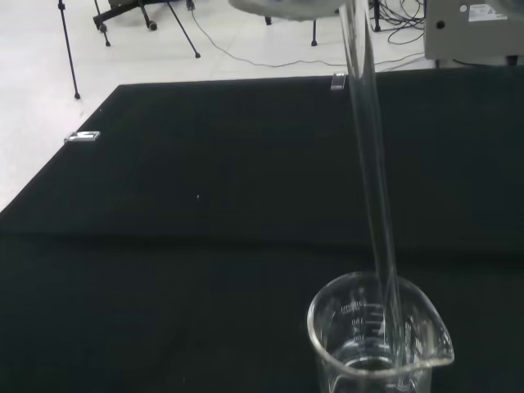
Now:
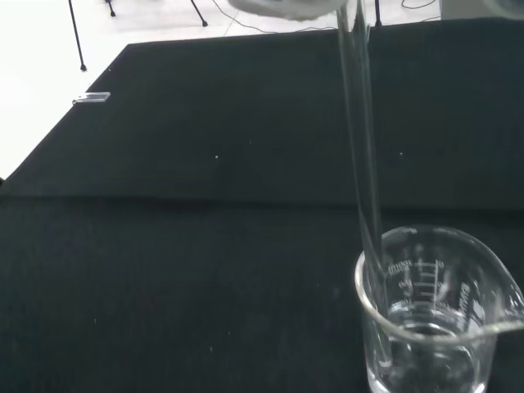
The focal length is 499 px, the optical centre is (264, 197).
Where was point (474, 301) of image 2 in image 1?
[416, 338]
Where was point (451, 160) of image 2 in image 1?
[412, 203]
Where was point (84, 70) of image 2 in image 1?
[78, 98]
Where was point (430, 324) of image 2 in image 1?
[380, 357]
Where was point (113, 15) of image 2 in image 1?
[108, 45]
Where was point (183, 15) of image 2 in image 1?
[177, 47]
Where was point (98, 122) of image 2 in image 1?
[88, 161]
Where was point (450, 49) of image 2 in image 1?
[417, 97]
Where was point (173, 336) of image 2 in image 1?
[151, 369]
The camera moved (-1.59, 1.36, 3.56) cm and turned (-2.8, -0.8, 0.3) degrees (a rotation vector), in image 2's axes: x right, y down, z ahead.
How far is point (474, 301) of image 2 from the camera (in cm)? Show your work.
In image 1: (416, 338)
Lens distortion: small
With the camera's turn undone = (416, 338) rotated by (2.8, 0.8, -0.3) degrees = (422, 312)
Parallax in x = 422 - 474 = -52 px
Pixels from centre = 422 - 264 = 158 px
Depth = (focal length * move right - pixels from centre * move ahead) / parallax = (499 * (-1.59) - 158 * 3.56) / (-52) = (-793.41 - 562.48) / (-52) = -1355.89 / (-52) = 26.1 cm
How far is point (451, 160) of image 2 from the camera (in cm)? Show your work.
In image 1: (412, 203)
Lens distortion: small
With the camera's turn undone = (412, 203) rotated by (2.8, 0.8, -0.3) degrees = (420, 178)
Parallax in x = 420 - 451 = -31 px
Pixels from centre = 420 - 264 = 156 px
Depth = (focal length * move right - pixels from centre * move ahead) / parallax = (499 * (-1.59) - 156 * 3.56) / (-31) = (-793.41 - 555.36) / (-31) = -1348.77 / (-31) = 43.5 cm
